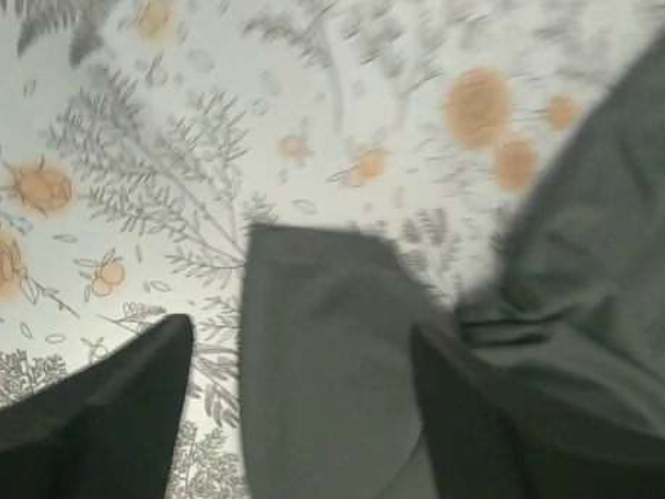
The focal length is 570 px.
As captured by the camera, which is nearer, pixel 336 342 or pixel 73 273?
pixel 73 273

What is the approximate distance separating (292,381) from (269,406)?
0.057 ft

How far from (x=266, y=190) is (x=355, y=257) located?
0.192 ft

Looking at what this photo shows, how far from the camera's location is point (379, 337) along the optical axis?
299 millimetres

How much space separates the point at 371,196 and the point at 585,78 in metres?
0.141

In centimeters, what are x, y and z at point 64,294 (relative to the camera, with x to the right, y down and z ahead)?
(-11.4, 1.9, 23.7)

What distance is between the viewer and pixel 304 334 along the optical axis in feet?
0.932

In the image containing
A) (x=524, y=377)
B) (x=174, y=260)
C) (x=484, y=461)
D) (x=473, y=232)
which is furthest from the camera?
(x=524, y=377)

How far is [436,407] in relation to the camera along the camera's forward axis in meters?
0.121

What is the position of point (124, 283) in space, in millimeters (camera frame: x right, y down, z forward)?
(-91, 15, 246)

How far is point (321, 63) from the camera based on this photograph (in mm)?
257

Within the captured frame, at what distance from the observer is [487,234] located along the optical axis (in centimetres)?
31.9

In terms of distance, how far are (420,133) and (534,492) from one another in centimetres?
23.3

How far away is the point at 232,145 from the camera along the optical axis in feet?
0.821

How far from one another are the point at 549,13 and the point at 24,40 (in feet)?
0.812

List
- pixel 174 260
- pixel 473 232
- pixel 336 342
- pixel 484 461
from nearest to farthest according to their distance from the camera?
pixel 484 461
pixel 174 260
pixel 336 342
pixel 473 232

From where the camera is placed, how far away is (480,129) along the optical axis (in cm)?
30.0

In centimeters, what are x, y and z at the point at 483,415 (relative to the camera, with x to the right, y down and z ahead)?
(2.4, 2.6, 9.0)

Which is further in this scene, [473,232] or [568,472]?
[473,232]

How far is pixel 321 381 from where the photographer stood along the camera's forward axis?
0.293 m

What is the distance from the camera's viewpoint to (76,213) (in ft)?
0.757

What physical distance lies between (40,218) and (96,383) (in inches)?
6.21

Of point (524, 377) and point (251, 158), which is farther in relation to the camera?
point (524, 377)
